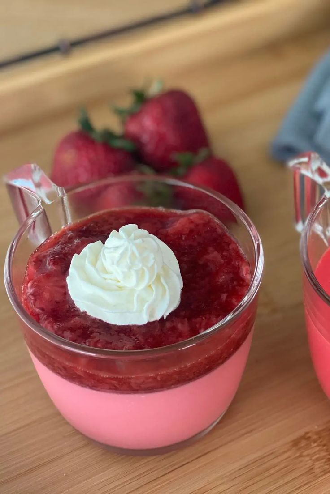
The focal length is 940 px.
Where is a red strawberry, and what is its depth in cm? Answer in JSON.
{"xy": [163, 127], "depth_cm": 41.3}
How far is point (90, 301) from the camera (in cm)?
28.7
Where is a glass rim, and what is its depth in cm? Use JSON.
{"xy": [150, 351], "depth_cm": 27.5}
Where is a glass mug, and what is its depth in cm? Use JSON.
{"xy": [143, 370], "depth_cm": 28.0}
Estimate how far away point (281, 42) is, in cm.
51.6
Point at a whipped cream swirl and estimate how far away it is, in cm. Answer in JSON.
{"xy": [125, 277], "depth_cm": 28.7}
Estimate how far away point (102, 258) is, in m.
0.293
